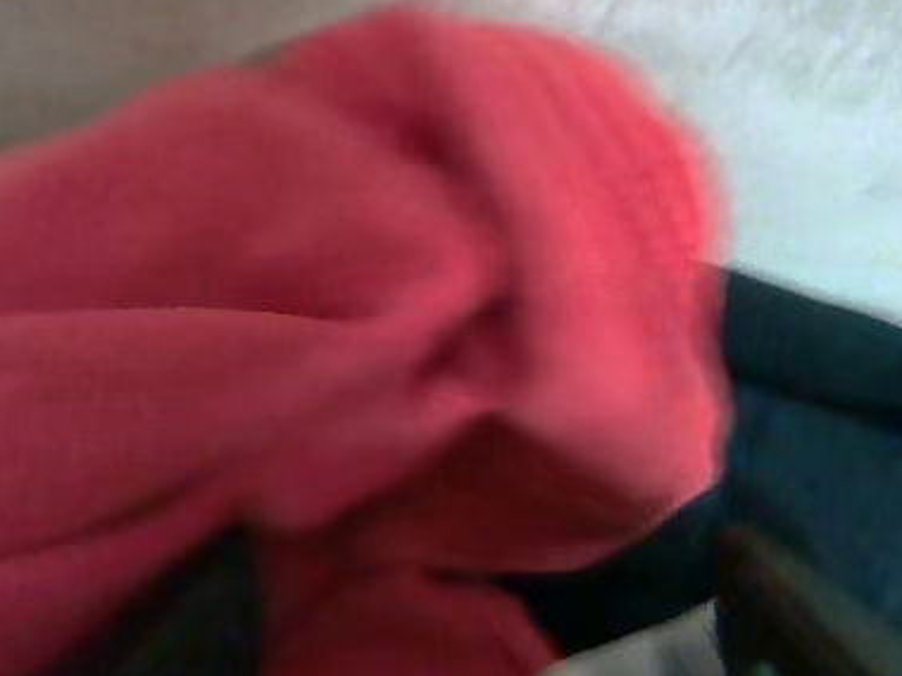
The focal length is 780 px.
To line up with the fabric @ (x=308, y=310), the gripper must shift left.
